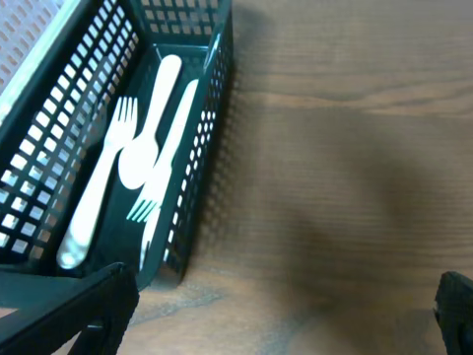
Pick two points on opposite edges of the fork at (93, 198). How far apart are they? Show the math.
True size ≈ 16.6 cm
Edges: (66, 268), (134, 99)
Apparent size = √((134 − 66)² + (268 − 99)²) = 182 px
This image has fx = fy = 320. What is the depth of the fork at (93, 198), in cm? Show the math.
Distance from the camera = focal length × true size / apparent size = 320 × 16.6 / 182 = 29.2 cm
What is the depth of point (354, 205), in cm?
27.3
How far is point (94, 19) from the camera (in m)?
0.280
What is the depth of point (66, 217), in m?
0.255
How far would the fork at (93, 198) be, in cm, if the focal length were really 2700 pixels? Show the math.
Distance from the camera = focal length × true size / apparent size = 2700 × 16.6 / 182 = 246.3 cm
